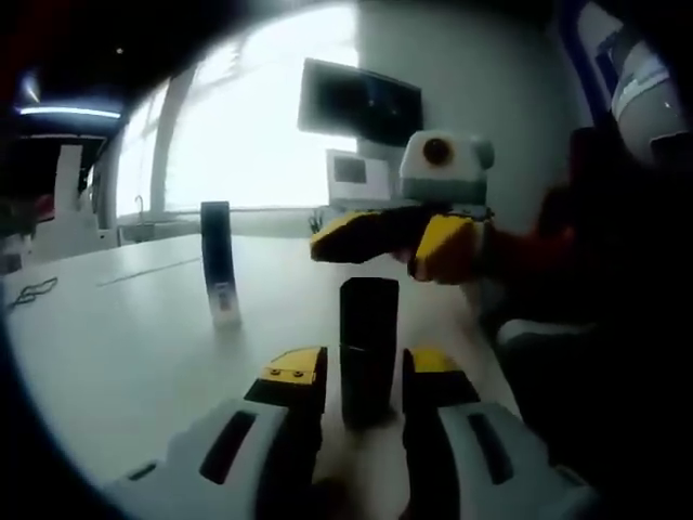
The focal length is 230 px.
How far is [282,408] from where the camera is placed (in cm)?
6.1

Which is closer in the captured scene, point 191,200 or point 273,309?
point 273,309

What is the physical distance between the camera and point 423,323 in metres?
0.23

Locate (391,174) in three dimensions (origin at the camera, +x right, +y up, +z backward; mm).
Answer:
(196, 414, -1133)

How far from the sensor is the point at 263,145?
4.183 feet

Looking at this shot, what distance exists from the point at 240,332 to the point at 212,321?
0.05 meters

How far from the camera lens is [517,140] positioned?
89.7 centimetres

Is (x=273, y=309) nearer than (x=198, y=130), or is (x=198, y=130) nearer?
(x=273, y=309)

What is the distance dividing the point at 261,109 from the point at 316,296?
1492 mm

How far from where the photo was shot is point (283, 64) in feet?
3.77

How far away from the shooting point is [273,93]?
119.9 cm

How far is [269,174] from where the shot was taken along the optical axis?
4.268ft

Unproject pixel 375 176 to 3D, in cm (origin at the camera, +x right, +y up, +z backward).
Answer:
(10.4, 38.4, -107.3)

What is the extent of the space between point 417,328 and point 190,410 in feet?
0.72

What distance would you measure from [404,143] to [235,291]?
1.06 m

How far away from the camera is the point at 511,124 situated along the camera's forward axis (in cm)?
88.4

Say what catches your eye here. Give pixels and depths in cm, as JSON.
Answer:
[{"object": "cosmetic bottle", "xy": [368, 352], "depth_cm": 9.4}]

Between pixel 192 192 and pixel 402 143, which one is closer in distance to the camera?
pixel 402 143
